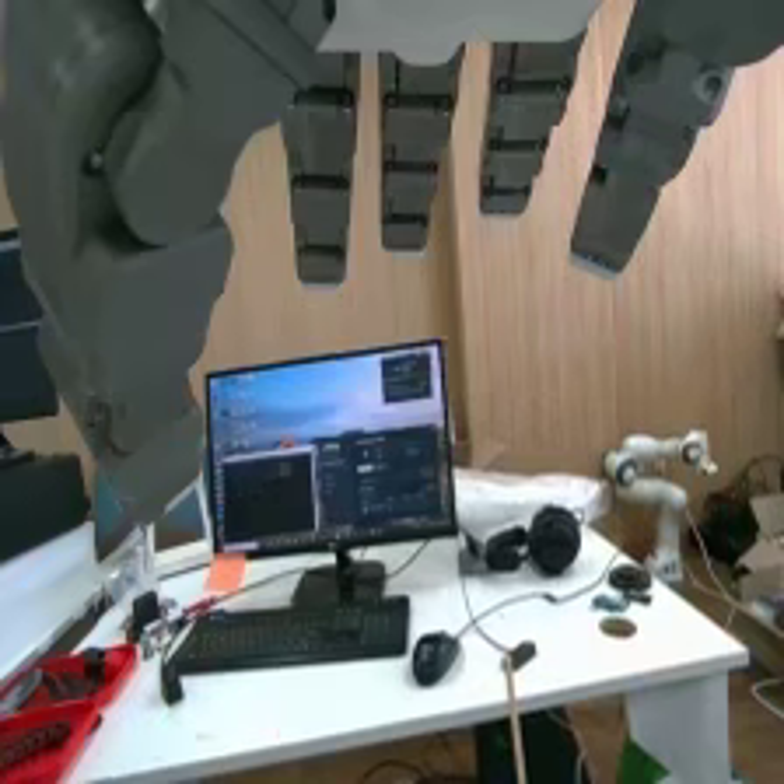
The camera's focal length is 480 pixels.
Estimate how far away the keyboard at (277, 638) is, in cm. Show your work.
Physical size ≈ 43.0 cm
Edge pixels: (182, 646), (409, 627)
Apparent size = √((409 - 182)² + (646 - 627)²) = 228 px
Distance = focal length × physical size / apparent size = 480 × 43.0 / 228 = 90.5 cm
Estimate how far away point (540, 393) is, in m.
2.570
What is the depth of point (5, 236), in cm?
106.2
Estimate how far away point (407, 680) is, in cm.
76.0
